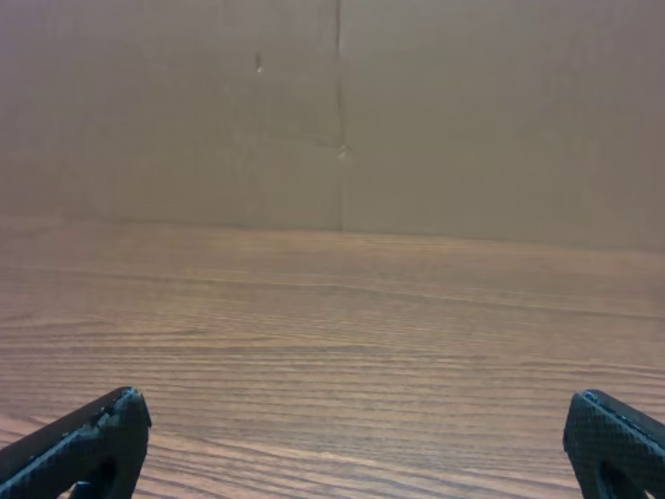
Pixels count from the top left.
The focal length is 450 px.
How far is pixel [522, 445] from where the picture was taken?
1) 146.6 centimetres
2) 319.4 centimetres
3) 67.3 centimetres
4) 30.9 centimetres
4) 30.9 centimetres
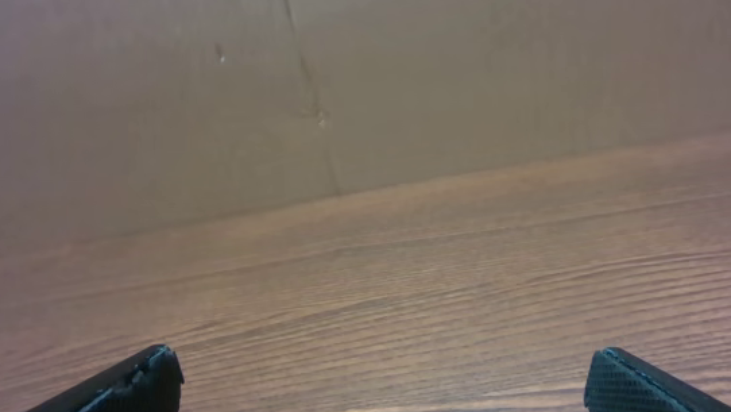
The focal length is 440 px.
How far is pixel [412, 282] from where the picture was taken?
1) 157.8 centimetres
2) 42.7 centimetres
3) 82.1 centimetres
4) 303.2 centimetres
2) 42.7 centimetres
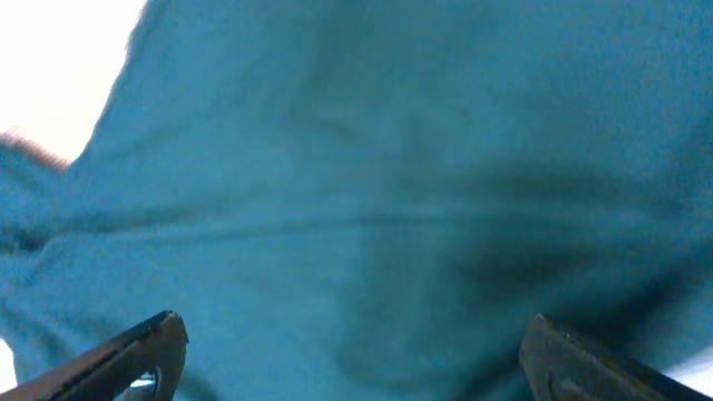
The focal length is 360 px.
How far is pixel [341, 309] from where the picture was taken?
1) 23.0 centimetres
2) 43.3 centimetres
1) 23.0 centimetres
